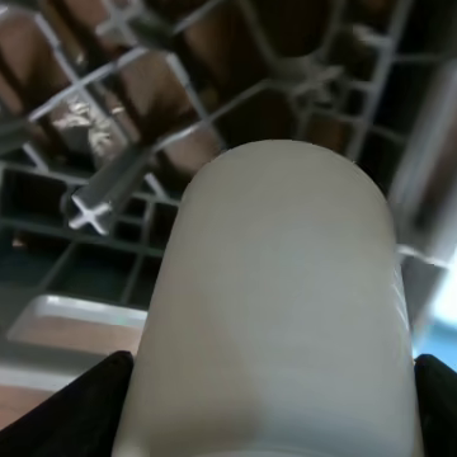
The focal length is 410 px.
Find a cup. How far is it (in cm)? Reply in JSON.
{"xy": [272, 316], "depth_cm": 7.4}
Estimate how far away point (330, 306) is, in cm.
7.8
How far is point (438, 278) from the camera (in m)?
0.131
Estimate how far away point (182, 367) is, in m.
0.071
